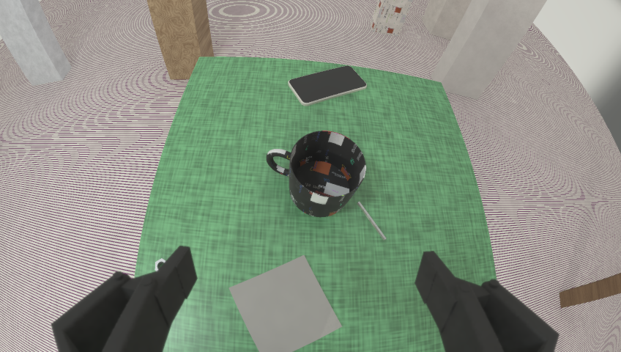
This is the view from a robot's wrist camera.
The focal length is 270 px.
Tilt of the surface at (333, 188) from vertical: 90°
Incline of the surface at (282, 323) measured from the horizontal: 0°
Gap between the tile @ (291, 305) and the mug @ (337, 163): 6 centimetres
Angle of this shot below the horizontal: 61°
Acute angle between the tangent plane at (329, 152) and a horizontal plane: 87°
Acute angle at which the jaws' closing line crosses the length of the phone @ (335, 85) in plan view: 29°
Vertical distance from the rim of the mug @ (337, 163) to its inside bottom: 7 centimetres
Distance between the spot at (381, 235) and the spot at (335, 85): 29 centimetres
